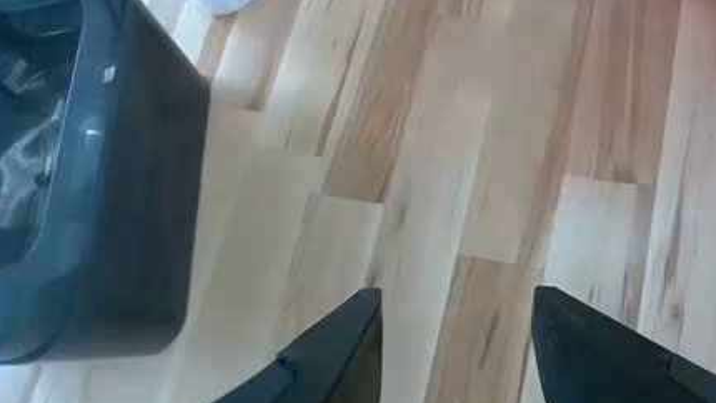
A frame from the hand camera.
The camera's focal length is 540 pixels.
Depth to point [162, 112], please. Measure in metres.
0.303 m.
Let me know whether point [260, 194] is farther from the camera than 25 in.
No.
